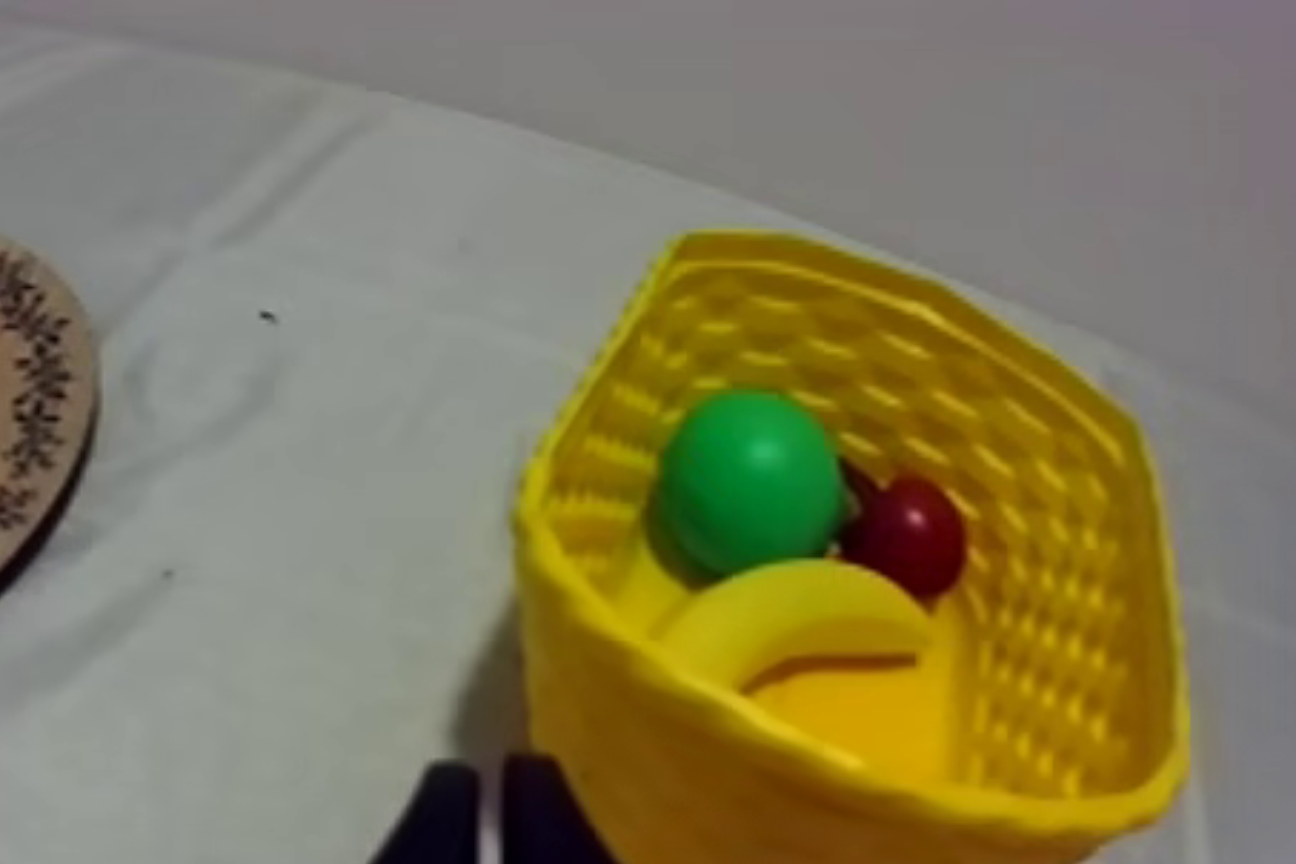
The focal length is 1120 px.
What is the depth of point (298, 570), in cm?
35.1
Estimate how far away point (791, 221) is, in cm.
60.2
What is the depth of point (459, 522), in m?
0.383
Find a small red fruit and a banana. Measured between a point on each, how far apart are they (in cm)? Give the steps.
Small red fruit: pixel (908, 533), depth: about 37.2 cm
Banana: pixel (808, 607), depth: about 34.8 cm
Difference in the image plane: about 4.9 cm
Depth difference = 37.2 - 34.8 = 2.4 cm
Distance = sqrt(difference in the image plane^2 + depth difference^2) = sqrt(4.9^2 + 2.4^2) = 5.5 cm
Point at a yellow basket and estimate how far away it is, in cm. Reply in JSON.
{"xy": [813, 853], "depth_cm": 23.2}
